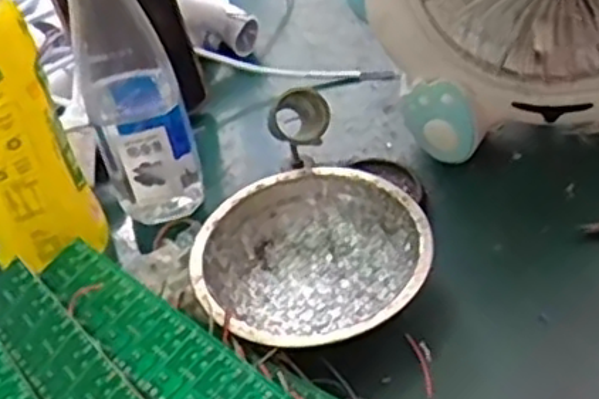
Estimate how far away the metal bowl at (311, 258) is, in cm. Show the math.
Edges: (189, 257), (434, 257)
Physical size ~ 13.6 cm
Size in pixels = 434 - 189 = 245 px
Focal length ~ 810 px
Depth = focal length * physical size / size in pixels = 810 * 13.6 / 245 = 45.0 cm
